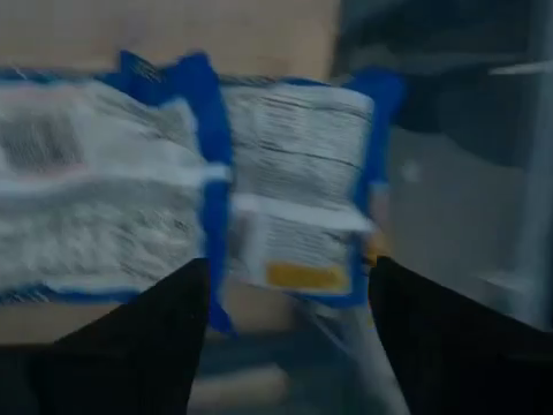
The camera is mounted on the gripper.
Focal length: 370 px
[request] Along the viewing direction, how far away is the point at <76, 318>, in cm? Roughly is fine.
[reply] Roughly 21 cm.
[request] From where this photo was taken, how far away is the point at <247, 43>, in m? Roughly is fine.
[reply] Roughly 0.24 m.
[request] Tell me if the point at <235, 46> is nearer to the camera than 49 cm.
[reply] Yes.
